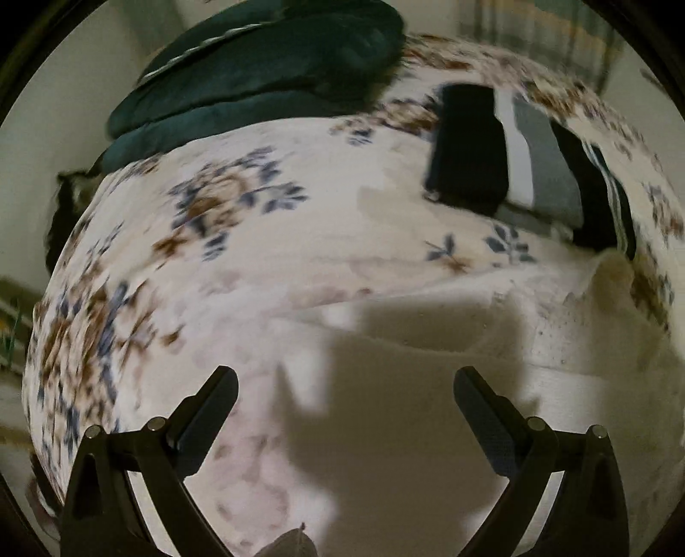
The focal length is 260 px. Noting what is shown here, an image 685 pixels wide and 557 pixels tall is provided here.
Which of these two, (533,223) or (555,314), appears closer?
(555,314)

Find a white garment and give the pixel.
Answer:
(569, 385)

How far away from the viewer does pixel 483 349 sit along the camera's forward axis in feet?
0.585

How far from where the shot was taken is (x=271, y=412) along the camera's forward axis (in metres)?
0.178

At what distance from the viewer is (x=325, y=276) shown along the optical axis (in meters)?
0.229

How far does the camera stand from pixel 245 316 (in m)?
0.221

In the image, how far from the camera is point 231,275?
0.244 metres

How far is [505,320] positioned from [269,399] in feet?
0.649

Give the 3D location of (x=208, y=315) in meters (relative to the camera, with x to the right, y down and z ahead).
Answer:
(-0.127, 0.023, 0.228)

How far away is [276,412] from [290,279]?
115 mm

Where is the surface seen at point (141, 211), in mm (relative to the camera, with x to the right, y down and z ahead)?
(-340, -135, 339)

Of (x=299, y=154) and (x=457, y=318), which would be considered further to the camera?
(x=299, y=154)

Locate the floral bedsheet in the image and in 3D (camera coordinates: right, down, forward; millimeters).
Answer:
(240, 256), at (-103, -35, 254)

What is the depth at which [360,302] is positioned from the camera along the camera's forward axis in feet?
0.691

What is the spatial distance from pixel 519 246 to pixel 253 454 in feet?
0.981

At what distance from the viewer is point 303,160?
31.3 cm

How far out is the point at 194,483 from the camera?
15.2cm

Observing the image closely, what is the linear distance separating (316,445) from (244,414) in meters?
0.062

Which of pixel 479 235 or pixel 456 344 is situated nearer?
pixel 456 344
